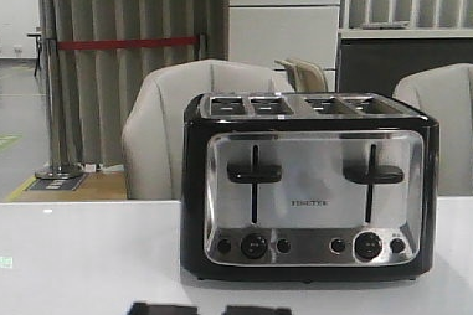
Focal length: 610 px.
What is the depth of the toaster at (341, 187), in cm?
61.2
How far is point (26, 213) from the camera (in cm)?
88.5
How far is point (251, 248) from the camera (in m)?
0.618
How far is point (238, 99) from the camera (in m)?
0.757
